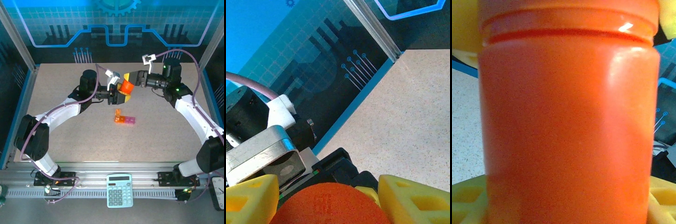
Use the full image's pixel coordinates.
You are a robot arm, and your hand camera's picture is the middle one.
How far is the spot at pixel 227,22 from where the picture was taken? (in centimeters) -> ~59.3cm
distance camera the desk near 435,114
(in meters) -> ~0.512m
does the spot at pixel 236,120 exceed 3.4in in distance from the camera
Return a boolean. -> true
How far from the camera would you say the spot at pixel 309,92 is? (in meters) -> ~0.761m
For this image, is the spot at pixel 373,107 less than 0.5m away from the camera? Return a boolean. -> false
